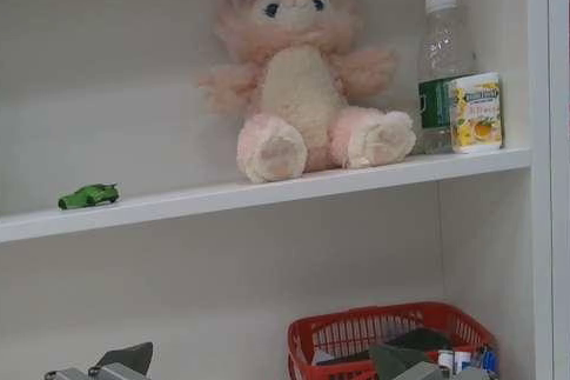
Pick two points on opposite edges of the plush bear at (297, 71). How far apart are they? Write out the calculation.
Real span: about 22.3 cm
Edges: (208, 96), (384, 49)
Span in pixels = sqrt((384 - 208)^2 + (96 - 49)^2) = 182 px
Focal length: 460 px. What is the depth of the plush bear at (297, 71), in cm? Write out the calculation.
Depth = focal length * real span / span in pixels = 460 * 22.3 / 182 = 56.4 cm
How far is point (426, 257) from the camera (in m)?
0.72
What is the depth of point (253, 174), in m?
0.50
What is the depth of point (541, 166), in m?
0.45
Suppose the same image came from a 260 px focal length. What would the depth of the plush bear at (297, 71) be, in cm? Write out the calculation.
Depth = focal length * real span / span in pixels = 260 * 22.3 / 182 = 31.9 cm
